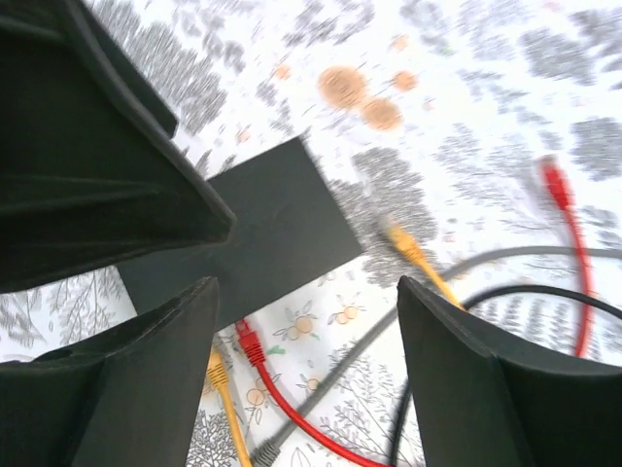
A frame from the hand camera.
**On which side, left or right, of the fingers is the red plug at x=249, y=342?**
left

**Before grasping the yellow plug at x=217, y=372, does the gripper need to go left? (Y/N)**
Y

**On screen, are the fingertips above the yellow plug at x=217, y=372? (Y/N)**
Y

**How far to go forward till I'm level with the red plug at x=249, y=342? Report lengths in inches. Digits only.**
1.3

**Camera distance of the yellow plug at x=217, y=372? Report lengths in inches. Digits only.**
10.3

